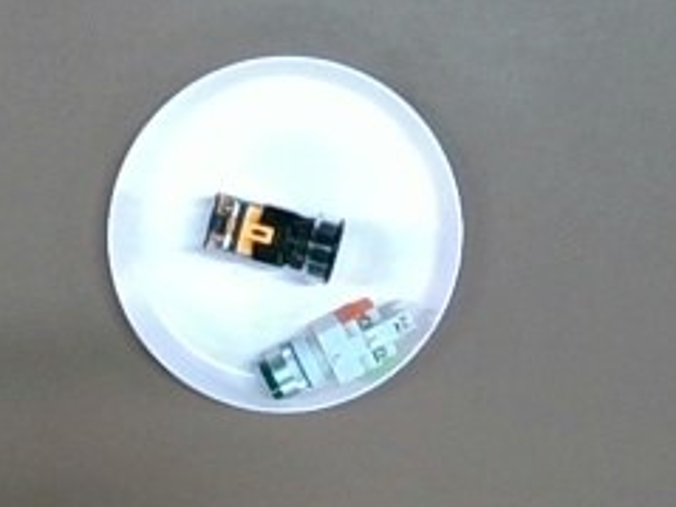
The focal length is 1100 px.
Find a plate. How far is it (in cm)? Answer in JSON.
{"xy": [301, 134], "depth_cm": 57.0}
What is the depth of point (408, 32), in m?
0.567
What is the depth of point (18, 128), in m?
0.573
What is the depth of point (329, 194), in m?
0.577
